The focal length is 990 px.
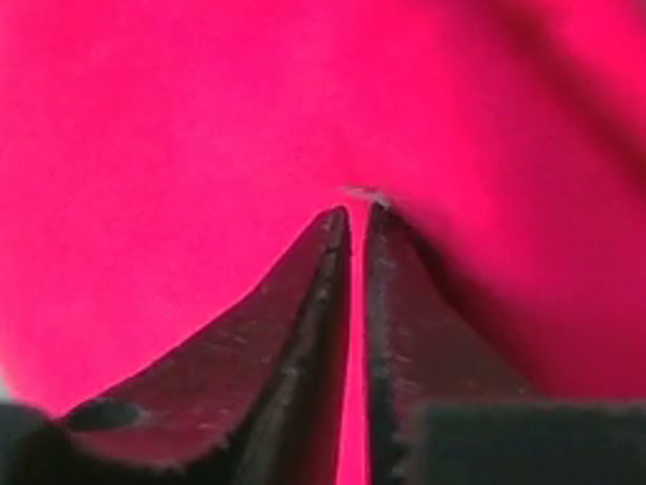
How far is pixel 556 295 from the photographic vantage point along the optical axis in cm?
13.6

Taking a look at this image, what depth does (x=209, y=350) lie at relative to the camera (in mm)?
95

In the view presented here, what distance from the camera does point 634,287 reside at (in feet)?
0.427

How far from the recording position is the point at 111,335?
23.0 centimetres

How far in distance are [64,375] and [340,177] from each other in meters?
0.117

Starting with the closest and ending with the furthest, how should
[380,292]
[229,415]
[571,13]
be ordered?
[229,415] < [380,292] < [571,13]

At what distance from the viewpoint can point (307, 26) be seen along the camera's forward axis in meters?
0.160

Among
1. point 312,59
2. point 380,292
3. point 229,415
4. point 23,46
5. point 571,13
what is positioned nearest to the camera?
point 229,415

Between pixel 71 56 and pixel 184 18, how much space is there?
0.119 ft

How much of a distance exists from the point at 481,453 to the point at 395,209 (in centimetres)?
12.0

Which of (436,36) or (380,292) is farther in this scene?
(436,36)

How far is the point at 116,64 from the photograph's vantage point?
0.655 ft

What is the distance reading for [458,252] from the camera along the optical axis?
0.144 meters

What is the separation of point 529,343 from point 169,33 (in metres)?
0.092

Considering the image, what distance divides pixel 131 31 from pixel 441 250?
0.275ft

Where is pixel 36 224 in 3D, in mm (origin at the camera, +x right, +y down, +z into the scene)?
(-67, -5, 237)

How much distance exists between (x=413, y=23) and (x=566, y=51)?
0.024 metres

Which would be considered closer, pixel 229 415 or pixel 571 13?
pixel 229 415

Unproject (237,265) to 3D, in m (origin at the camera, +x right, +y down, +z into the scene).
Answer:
(-0.016, 0.004, 0.191)

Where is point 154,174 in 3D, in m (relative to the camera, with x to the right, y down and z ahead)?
(-0.034, -0.014, 0.202)

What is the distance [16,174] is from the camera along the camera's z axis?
235mm

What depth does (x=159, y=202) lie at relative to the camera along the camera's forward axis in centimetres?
20.4
